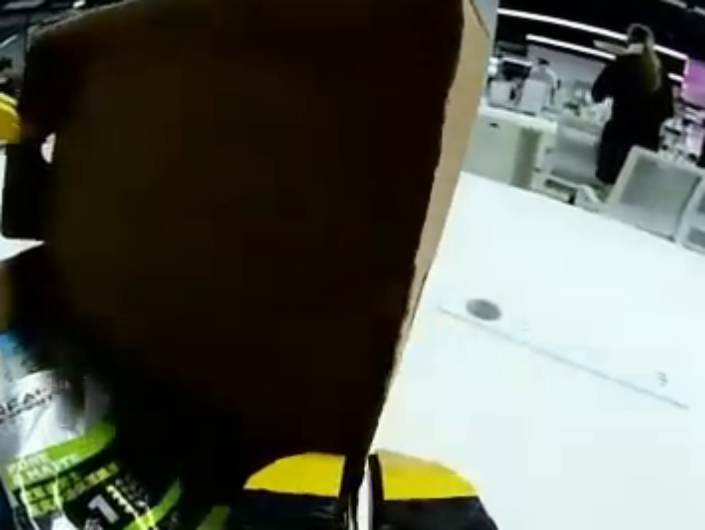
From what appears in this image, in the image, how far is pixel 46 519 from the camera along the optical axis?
11.2 cm

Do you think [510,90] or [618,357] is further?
[510,90]

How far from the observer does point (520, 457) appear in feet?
0.84

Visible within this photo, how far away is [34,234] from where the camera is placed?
25.2cm

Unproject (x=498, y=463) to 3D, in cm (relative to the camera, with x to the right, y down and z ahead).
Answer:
(9.9, 13.6, 25.2)

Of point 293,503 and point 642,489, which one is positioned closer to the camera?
point 293,503

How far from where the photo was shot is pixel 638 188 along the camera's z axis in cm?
156.2

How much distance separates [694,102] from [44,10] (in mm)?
7685

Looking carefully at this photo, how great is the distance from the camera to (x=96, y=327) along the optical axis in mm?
221

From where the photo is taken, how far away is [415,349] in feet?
1.18

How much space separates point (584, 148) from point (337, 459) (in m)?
3.08

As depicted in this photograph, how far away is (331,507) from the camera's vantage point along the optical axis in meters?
0.08

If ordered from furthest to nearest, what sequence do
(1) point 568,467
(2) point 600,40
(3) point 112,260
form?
(2) point 600,40
(1) point 568,467
(3) point 112,260

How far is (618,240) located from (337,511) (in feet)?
2.67

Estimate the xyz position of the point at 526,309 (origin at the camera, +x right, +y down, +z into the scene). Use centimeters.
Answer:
(19.3, 5.1, 43.8)

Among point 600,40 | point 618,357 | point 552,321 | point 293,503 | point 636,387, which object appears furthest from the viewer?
point 600,40

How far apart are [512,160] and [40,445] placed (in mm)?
3122

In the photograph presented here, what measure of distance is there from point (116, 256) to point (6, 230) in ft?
0.45

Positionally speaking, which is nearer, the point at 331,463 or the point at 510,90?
the point at 331,463

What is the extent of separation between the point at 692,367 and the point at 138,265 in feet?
1.72

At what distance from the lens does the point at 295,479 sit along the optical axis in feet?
0.29

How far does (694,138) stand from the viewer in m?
2.22

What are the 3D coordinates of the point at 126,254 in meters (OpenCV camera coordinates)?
(-0.117, -0.005, 0.196)
